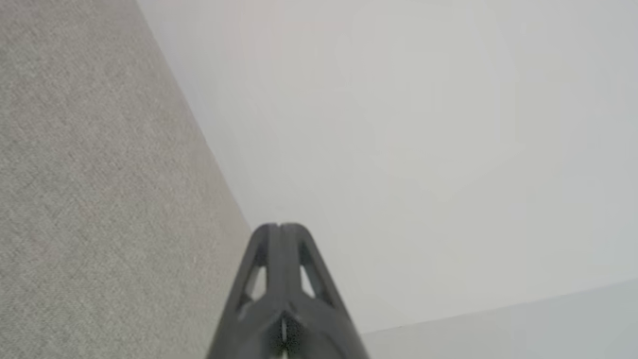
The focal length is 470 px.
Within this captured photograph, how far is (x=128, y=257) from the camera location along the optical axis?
23.8 cm

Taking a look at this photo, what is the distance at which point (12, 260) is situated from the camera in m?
0.172

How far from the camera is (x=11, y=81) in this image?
0.635 ft

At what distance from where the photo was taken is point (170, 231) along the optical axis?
28.6cm

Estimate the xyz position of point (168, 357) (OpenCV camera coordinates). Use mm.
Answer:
(-83, 98, 251)

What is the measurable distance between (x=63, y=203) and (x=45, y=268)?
32 millimetres

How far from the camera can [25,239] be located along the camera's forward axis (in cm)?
18.0

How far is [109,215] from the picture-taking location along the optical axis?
23.2 cm

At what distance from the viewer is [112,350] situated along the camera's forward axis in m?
0.212

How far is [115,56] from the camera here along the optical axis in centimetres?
27.8

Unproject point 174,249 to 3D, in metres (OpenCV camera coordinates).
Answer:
(-0.091, 0.044, 0.285)

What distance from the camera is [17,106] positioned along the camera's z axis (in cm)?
19.3

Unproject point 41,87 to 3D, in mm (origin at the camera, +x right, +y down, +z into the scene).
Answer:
(-133, -44, 209)
